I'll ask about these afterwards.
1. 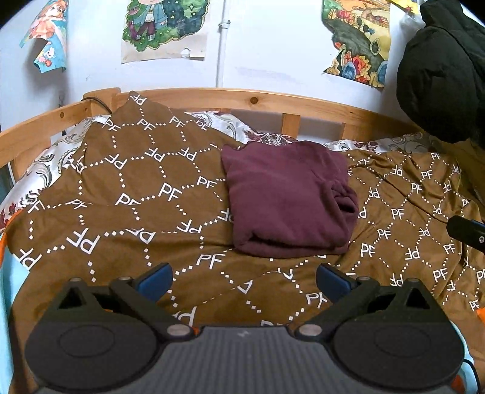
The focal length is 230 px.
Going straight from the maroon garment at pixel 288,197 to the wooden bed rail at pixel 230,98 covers 36 centimeters.
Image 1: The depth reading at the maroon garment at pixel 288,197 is 31 centimeters.
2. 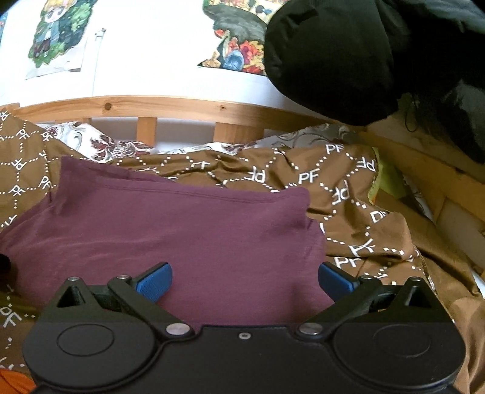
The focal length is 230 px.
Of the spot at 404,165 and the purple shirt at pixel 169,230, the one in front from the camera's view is the purple shirt at pixel 169,230.
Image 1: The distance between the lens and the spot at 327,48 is 51 centimeters.
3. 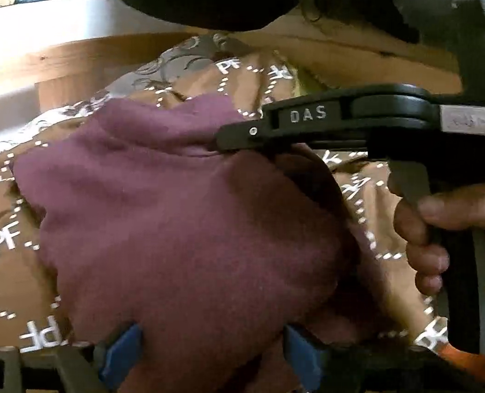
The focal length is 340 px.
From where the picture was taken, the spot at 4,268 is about 23 centimeters away.
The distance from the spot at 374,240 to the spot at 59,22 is 57 centimeters.
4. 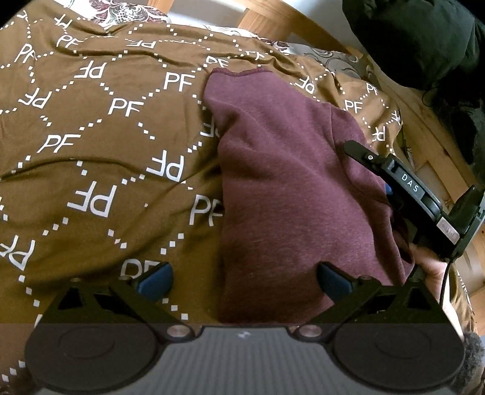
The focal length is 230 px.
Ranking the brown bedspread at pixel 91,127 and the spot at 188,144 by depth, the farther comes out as the spot at 188,144.
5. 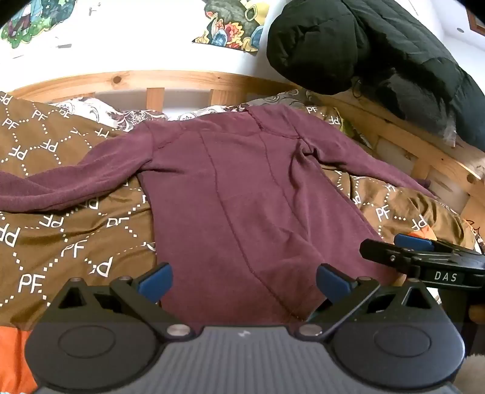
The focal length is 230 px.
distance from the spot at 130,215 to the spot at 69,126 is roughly 24 centimeters
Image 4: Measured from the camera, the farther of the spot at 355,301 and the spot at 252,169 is the spot at 252,169.
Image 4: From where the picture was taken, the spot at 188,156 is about 19 centimeters away.
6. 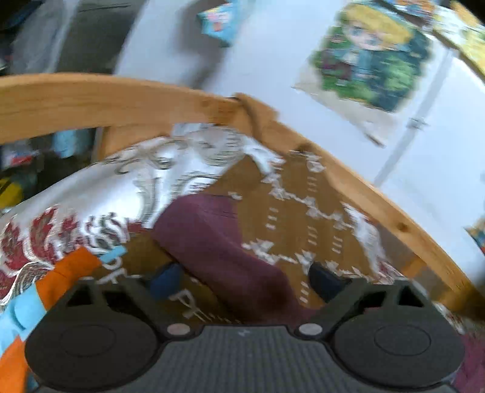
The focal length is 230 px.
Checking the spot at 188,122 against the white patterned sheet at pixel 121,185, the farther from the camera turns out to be the spot at 188,122.
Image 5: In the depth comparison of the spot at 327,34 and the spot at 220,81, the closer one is the spot at 327,34.
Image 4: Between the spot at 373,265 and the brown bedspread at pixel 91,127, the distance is 26 centimeters.
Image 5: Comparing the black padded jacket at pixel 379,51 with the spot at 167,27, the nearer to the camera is the black padded jacket at pixel 379,51.
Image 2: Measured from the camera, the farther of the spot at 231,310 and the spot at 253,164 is the spot at 253,164.
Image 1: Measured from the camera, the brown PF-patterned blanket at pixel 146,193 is 31 centimeters away.
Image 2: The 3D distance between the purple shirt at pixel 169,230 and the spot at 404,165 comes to 44 centimeters.
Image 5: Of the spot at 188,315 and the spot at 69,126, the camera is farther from the spot at 69,126.
